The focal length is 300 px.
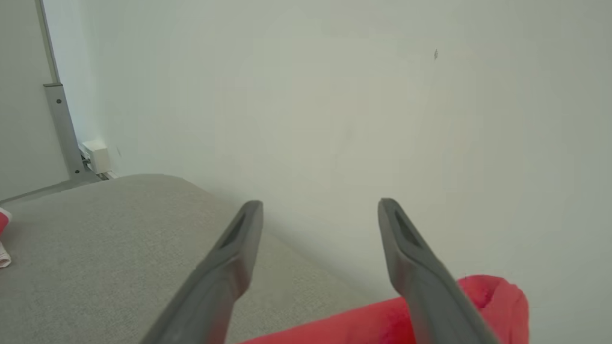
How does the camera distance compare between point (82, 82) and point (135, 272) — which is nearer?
point (135, 272)

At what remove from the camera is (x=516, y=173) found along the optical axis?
29.3 cm

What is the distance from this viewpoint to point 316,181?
1.548ft

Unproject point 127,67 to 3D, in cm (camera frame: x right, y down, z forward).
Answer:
(-41.7, -24.6, 75.3)

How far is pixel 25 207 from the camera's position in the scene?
41.0cm

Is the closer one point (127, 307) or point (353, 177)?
point (127, 307)

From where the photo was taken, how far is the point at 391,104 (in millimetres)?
366

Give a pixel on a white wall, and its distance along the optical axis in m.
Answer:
[426, 82], 0.333 m

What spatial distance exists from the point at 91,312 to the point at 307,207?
31.2 cm

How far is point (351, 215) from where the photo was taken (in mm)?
442

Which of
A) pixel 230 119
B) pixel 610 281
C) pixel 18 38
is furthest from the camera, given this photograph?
pixel 18 38

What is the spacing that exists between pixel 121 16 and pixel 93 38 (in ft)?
0.605

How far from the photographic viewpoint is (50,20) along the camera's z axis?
0.818m

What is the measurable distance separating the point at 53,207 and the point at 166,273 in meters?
0.232

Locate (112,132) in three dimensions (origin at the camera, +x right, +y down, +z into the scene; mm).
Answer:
(-558, -114, 914)

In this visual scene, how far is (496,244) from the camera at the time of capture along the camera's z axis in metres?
0.318

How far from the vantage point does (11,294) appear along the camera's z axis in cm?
26.5

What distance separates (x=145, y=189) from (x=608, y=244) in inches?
23.41
